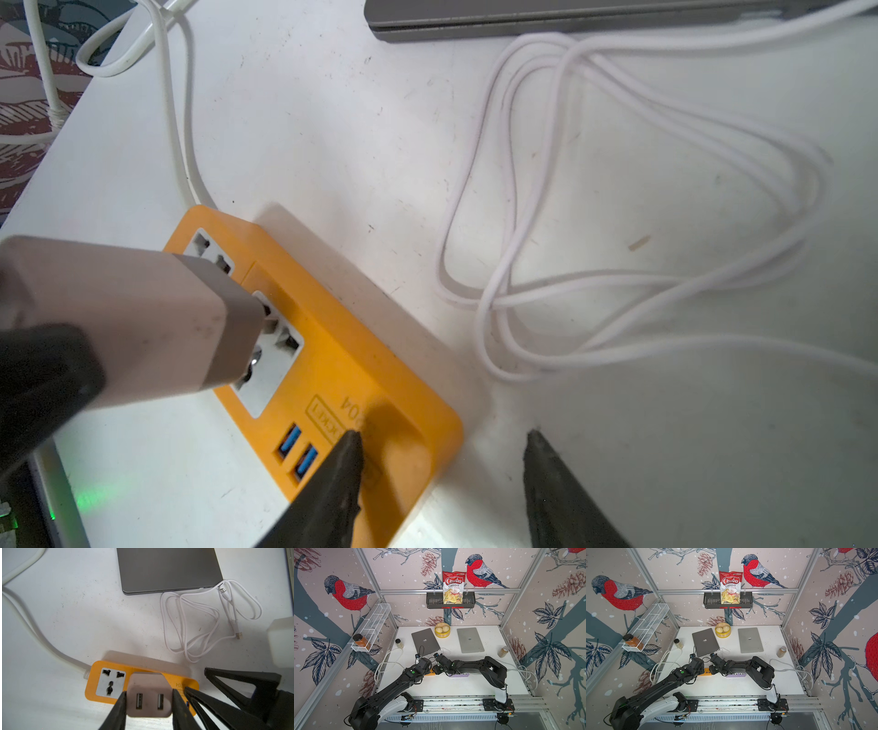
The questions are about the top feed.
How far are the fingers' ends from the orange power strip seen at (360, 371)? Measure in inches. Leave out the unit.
1.3
